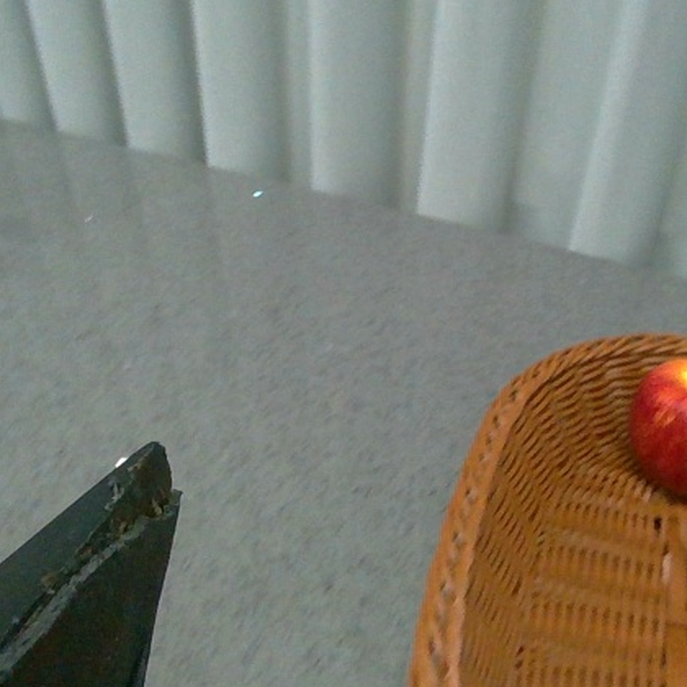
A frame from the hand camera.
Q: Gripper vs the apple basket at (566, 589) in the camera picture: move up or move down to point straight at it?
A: down
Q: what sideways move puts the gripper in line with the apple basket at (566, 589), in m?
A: right 0.085 m
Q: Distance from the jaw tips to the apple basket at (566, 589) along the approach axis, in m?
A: approx. 0.126 m
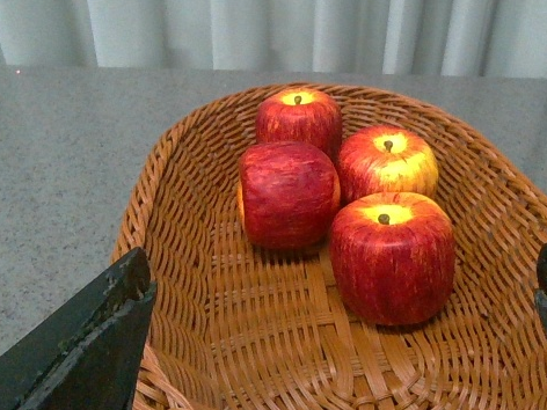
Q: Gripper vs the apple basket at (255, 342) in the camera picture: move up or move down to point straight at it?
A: down
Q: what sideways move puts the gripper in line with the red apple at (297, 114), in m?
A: left 0.005 m
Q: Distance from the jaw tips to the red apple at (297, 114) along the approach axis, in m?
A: approx. 0.232 m
